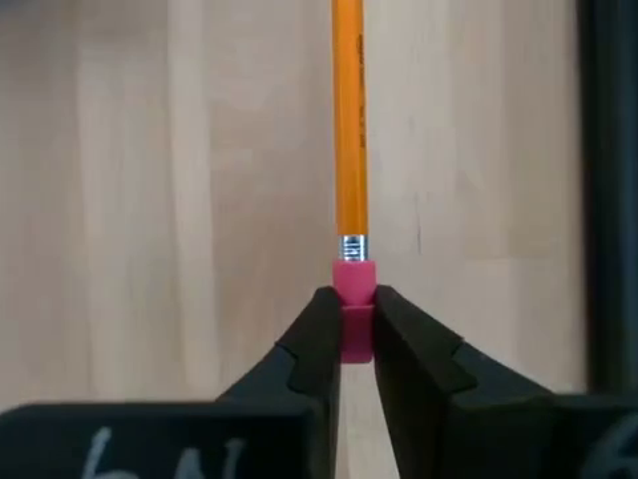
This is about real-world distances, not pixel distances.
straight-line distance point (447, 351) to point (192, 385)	12 cm
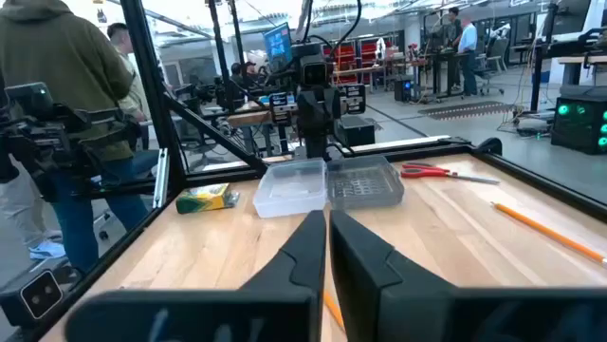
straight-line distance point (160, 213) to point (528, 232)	66 cm
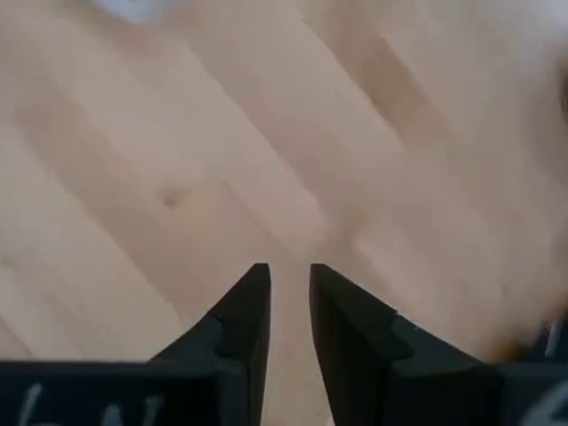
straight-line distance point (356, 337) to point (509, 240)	34 cm
